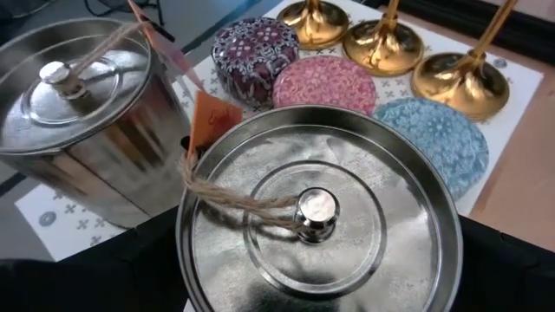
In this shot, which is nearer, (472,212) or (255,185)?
(255,185)

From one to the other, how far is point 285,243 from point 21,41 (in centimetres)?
14.2

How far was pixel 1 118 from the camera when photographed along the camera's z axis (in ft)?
0.351

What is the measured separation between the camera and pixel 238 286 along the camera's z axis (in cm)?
7.4

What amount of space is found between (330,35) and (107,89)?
0.189 metres

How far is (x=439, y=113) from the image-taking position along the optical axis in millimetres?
152

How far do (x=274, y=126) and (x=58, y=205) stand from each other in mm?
169

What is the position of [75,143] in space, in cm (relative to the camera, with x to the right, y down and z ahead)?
(-7.3, -0.6, 9.9)

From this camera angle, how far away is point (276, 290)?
74mm

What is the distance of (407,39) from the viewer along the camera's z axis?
22.4 cm

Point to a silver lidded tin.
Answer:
(316, 226)

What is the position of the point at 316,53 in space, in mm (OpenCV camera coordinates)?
(31, -91, 242)

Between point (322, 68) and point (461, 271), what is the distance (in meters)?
0.132

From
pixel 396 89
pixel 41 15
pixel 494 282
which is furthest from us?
pixel 41 15

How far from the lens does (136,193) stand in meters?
0.134

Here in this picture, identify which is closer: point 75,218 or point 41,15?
point 75,218

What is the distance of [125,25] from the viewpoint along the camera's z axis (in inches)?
4.86

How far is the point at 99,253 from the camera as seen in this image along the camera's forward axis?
6.1 cm
